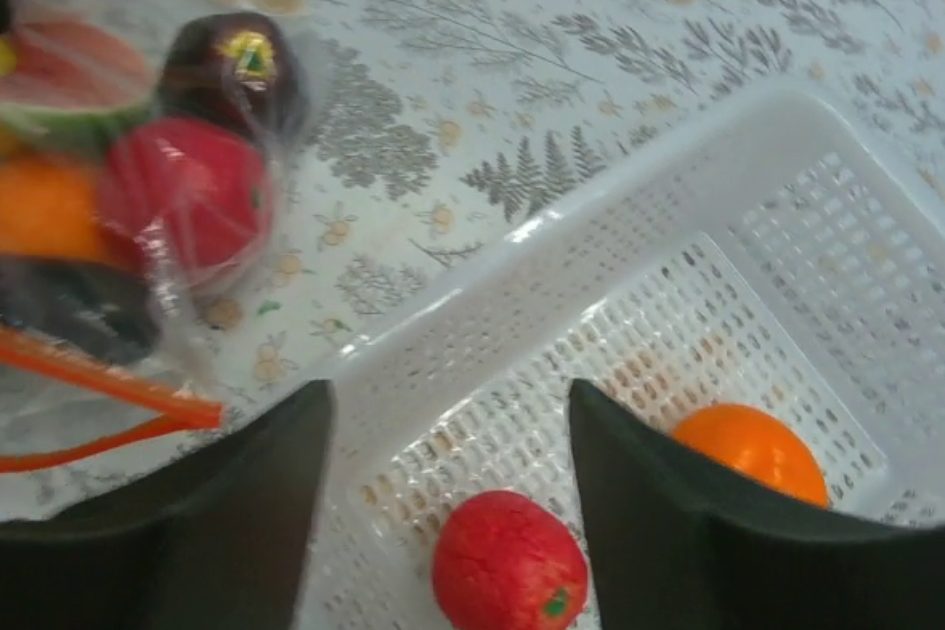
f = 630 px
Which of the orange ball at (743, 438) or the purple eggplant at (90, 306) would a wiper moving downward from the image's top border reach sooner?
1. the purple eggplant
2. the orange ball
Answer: 1
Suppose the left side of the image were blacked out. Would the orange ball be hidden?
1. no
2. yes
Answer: 1
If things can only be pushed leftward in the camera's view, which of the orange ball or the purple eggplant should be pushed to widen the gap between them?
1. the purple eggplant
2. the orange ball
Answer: 1
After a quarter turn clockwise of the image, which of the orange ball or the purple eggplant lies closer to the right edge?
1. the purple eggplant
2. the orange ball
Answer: 1
